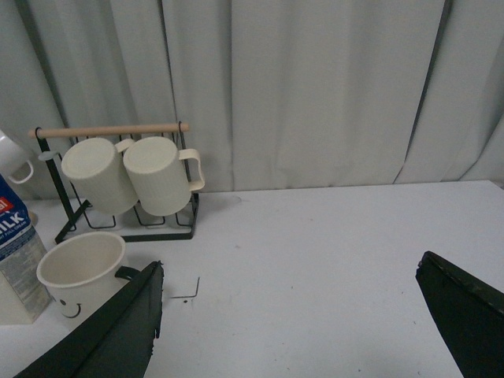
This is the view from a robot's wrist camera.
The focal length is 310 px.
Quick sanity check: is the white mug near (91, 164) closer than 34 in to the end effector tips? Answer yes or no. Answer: Yes
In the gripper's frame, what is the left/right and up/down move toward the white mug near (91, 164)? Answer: 8.9 in left, 4.3 in down
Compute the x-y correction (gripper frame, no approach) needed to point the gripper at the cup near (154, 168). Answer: 5.5 in left, 4.4 in down
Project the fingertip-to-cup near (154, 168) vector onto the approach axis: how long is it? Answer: 11.8 in
